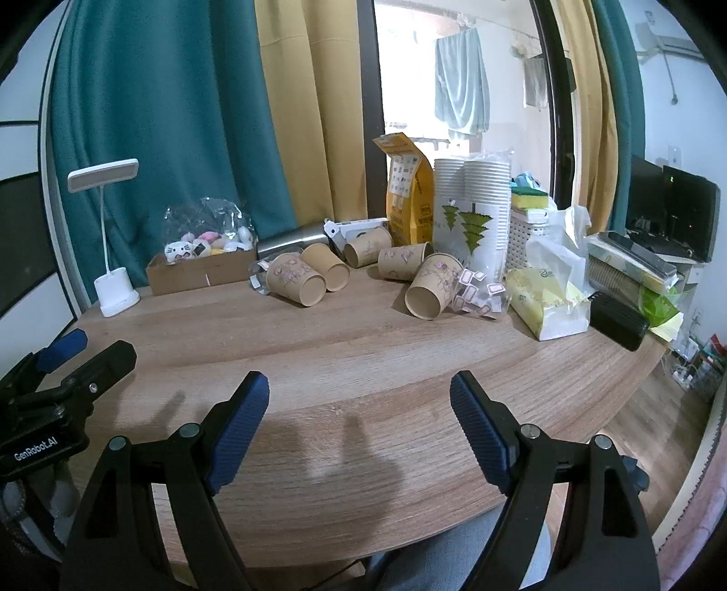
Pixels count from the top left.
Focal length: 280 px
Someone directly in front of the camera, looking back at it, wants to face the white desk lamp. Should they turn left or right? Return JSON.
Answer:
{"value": "right"}
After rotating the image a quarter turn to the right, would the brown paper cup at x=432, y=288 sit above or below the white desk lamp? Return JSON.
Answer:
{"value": "below"}
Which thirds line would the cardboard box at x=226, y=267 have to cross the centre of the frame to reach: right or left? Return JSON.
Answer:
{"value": "right"}
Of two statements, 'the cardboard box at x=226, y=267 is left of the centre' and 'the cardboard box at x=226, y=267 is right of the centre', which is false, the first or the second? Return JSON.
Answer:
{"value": "the second"}
